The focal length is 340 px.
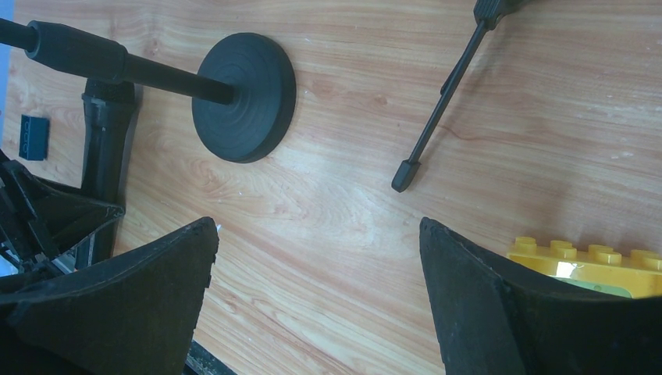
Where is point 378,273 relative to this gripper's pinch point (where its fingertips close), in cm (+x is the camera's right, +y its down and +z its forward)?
(4.1, 4.3, 8.4)

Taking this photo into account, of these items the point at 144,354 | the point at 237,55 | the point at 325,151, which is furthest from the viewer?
the point at 237,55

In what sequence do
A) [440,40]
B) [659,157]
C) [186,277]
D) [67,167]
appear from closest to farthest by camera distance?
[186,277], [659,157], [440,40], [67,167]

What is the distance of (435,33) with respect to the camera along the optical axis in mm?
212

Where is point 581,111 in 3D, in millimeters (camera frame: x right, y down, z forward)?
(134, -39, 175)

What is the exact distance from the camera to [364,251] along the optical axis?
0.239 meters

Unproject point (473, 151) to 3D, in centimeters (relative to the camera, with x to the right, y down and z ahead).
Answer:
(8.8, -2.1, 20.2)

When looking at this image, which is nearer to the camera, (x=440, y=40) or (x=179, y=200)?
(x=440, y=40)

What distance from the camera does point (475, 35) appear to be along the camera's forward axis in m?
0.175

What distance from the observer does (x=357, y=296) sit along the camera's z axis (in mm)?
241

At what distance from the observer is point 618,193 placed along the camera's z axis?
16.7 centimetres

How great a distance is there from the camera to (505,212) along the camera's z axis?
19.3cm

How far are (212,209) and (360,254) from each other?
15.6 cm

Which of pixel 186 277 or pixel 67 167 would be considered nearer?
pixel 186 277

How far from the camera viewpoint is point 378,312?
0.234 meters

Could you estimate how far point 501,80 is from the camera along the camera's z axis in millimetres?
193

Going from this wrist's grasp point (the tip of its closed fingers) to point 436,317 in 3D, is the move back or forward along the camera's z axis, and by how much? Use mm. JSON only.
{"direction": "back", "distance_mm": 28}

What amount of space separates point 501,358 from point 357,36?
220mm

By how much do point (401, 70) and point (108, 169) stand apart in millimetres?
336

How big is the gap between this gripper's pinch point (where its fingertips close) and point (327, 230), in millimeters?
106

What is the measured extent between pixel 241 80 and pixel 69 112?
34.6cm

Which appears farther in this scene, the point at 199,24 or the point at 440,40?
the point at 199,24

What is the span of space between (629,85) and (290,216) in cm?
22.2

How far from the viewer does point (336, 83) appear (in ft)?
0.816

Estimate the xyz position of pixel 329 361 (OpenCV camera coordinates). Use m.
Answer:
(0.002, 0.134, 0.254)

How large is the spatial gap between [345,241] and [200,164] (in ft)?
0.557

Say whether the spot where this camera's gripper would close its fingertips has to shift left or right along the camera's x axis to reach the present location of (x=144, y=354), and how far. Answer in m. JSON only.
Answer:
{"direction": "left", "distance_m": 0.045}
